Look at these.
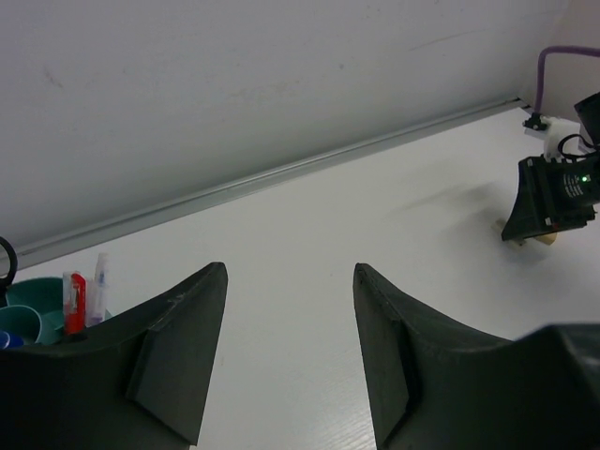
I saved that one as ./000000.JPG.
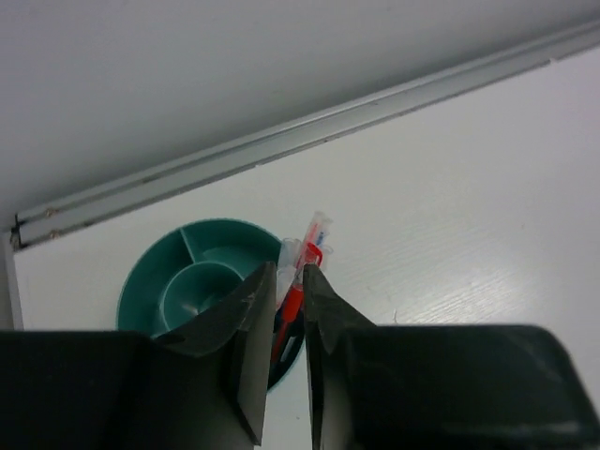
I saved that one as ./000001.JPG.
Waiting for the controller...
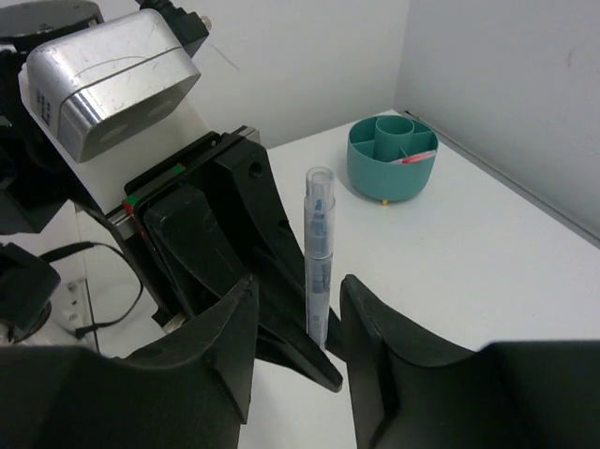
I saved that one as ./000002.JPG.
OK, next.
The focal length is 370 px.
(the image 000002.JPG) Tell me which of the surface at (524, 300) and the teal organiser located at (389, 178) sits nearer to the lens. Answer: The closer one is the surface at (524, 300).
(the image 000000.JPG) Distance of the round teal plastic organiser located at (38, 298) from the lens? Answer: 0.381 metres or so.
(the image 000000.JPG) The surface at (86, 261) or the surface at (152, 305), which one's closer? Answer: That would be the surface at (152, 305).
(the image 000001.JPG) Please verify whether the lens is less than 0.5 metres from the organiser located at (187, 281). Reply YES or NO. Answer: YES
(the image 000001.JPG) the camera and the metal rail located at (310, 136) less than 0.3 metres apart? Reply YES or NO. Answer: NO
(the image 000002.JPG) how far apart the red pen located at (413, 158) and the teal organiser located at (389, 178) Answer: Roughly 0.049 metres in a straight line.
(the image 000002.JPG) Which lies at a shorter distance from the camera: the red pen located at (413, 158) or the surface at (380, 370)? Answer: The surface at (380, 370) is closer to the camera.
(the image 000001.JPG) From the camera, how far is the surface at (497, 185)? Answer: I'd say 0.421 metres.
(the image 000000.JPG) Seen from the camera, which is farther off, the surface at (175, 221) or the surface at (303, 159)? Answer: I think the surface at (303, 159).
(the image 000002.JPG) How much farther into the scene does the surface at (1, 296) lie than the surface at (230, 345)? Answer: Around 0.245 metres deeper.
